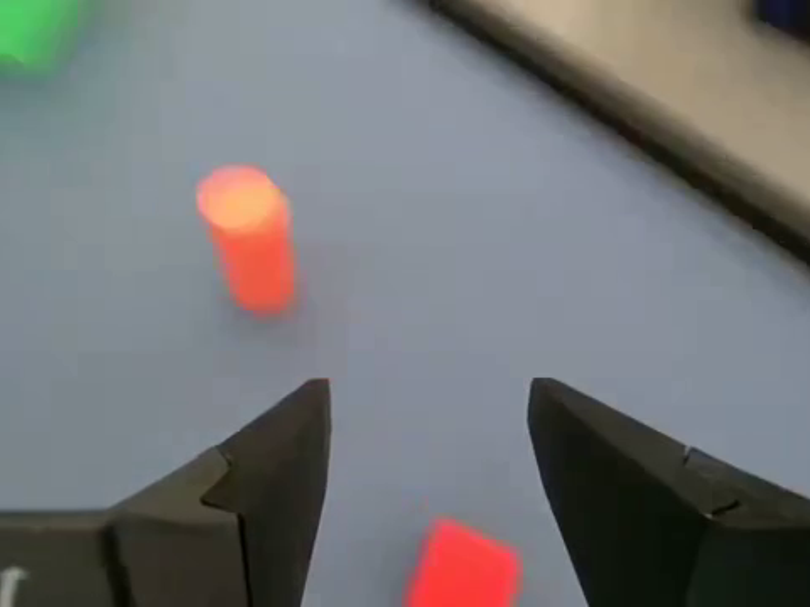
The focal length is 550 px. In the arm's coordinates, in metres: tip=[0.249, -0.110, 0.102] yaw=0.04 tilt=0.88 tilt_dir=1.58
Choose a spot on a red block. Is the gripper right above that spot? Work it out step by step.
Red block: pixel (469, 567)
Going straight down, the gripper lands at: (398, 498)
Error right in the image ≈ 0.019 m
Error up in the image ≈ -0.025 m
Image right, in the arm's axes = (cos(yaw), sin(yaw)) = (cos(0.04), sin(0.04)) = (0.999, 0.040)
Image up, in the arm's axes = (-sin(yaw), cos(yaw)) = (-0.040, 0.999)
Move = error right × image right + error up × image up = 0.019 × (0.999, 0.040) + (-0.025) × (-0.040, 0.999) = (0.020, -0.024) m
New position = tip + move = (0.249, -0.110) + (0.020, -0.024) = (0.269, -0.134) m
Length of the move = √(0.020² + (-0.024)²) = 0.031 m
Lined up (within 0.02 m)? 0.031 ≥ 0.02, so no
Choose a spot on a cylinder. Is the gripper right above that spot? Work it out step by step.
Cylinder: pixel (242, 199)
Going straight down, the gripper lands at: (398, 498)
Error right in the image ≈ -0.056 m
Error up in the image ≈ 0.085 m
Image right, in the arm's axes = (cos(yaw), sin(yaw)) = (cos(0.04), sin(0.04)) = (0.999, 0.040)
Image up, in the arm's axes = (-sin(yaw), cos(yaw)) = (-0.040, 0.999)
Move = error right × image right + error up × image up = -0.056 × (0.999, 0.040) + 0.085 × (-0.040, 0.999) = (-0.059, 0.083) m
New position = tip + move = (0.249, -0.110) + (-0.059, 0.083) = (0.190, -0.027) m
Length of the move = √((-0.059)² + 0.083²) = 0.102 m
Lined up (within 0.02 m)? 0.102 ≥ 0.02, so no
